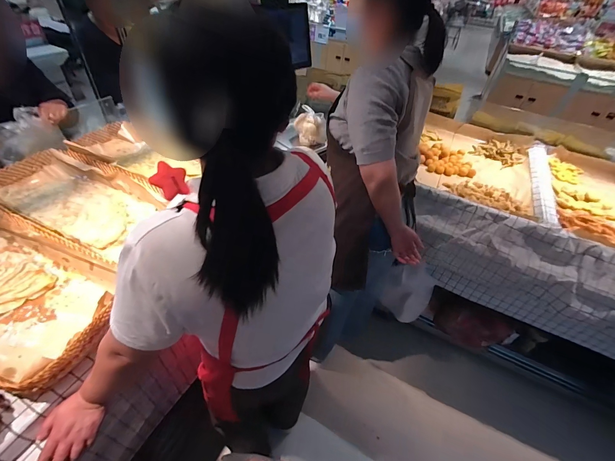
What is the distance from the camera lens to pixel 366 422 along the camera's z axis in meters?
1.438

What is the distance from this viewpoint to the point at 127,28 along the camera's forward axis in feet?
4.117

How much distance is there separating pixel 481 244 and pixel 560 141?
967mm

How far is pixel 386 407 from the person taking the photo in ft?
4.847

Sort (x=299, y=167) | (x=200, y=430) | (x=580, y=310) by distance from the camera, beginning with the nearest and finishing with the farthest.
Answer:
(x=299, y=167)
(x=580, y=310)
(x=200, y=430)

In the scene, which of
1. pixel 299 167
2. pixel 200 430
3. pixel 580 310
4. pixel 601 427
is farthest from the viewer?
pixel 601 427

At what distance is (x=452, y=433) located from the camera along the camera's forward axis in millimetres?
1417

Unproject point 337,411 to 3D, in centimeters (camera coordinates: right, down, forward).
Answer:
(15.1, 91.3, 146.7)

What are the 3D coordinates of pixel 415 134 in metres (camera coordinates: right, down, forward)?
(0.315, -0.279, 0.848)

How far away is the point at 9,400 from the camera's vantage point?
62.6 cm

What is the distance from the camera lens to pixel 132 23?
1.281 metres

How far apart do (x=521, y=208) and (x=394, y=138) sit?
31.99 inches

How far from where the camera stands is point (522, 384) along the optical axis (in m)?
1.422

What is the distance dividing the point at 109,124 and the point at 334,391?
63.29 inches

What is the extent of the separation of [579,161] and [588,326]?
92.9 cm

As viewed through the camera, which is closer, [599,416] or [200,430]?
[200,430]

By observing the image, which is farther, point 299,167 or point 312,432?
point 312,432

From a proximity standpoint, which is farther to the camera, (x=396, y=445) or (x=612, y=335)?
(x=396, y=445)

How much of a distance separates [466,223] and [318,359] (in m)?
0.981

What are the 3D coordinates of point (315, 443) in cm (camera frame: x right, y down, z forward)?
(3.5, 95.0, 130.0)

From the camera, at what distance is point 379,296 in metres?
1.360

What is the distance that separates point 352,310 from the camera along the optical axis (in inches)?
52.90

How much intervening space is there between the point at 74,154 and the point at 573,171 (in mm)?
2246
